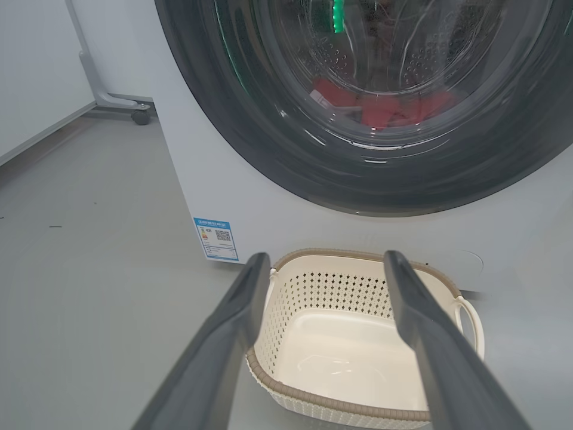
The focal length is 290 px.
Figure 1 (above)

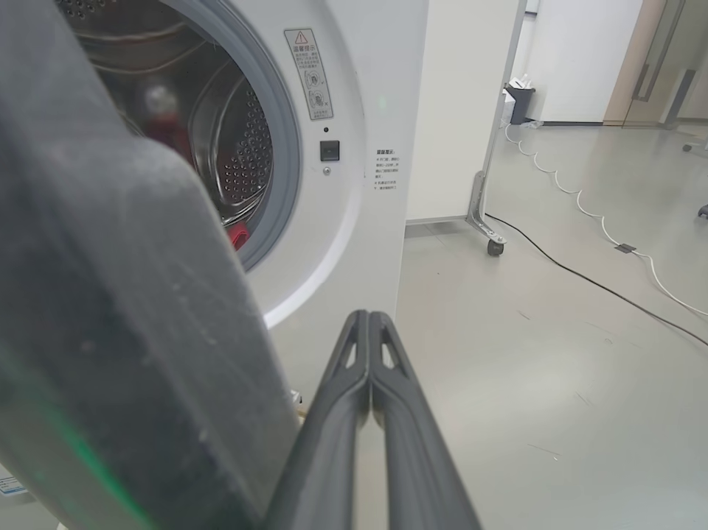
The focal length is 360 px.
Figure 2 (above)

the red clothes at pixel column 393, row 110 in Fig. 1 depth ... 343 mm
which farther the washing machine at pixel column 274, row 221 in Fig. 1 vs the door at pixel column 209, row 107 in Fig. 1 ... The washing machine
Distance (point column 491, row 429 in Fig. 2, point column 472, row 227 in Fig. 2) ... 746 mm
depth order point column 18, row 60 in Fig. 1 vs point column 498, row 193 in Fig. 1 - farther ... Point column 18, row 60 in Fig. 1
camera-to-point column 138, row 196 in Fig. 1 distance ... 738 mm
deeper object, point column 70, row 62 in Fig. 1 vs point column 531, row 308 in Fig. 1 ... Point column 70, row 62 in Fig. 1
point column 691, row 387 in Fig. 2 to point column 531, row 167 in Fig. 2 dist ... 1320 mm
